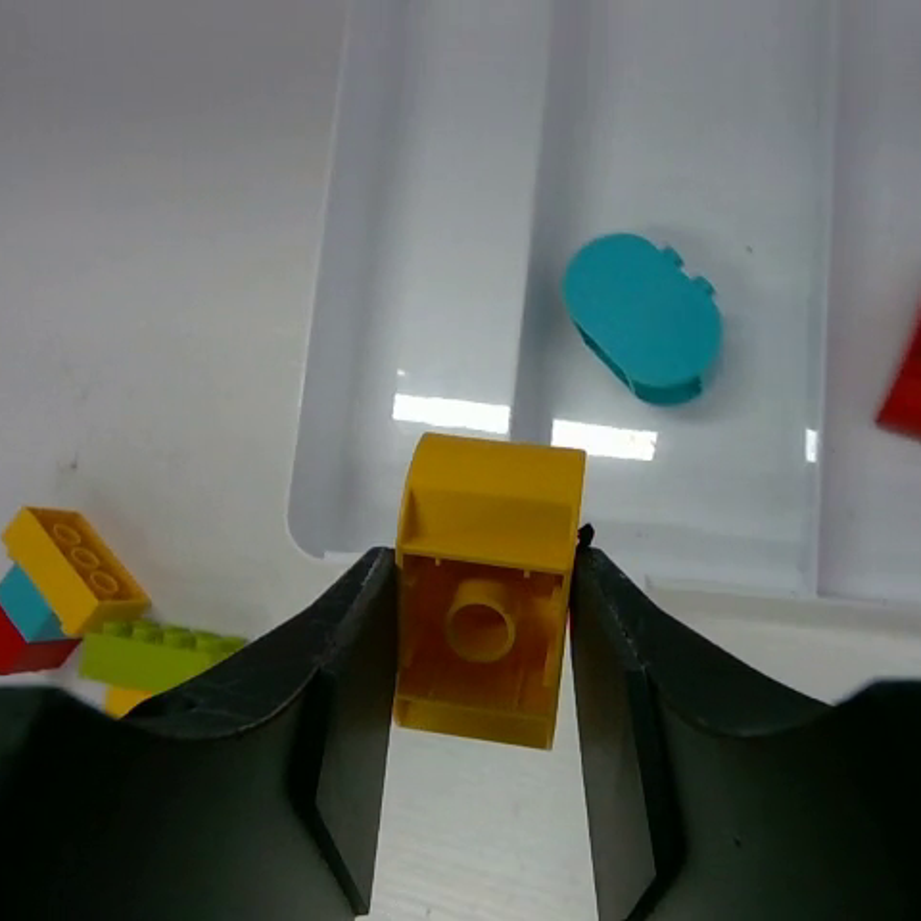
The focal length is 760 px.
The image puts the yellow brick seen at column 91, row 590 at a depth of thirty-two centimetres.
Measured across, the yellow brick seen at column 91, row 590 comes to four centimetres.
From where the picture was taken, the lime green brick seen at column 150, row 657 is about thirty centimetres away.
